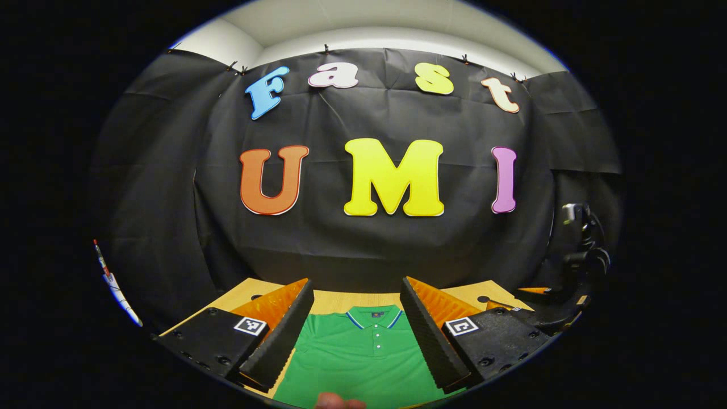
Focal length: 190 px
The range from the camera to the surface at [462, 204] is 570 millimeters.
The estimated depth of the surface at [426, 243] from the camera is 571 millimeters.
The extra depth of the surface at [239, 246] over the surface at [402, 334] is 267 millimeters.
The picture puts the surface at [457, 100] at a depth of 563 millimeters.
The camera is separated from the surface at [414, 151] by 560 millimeters.
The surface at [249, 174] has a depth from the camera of 591 millimeters.
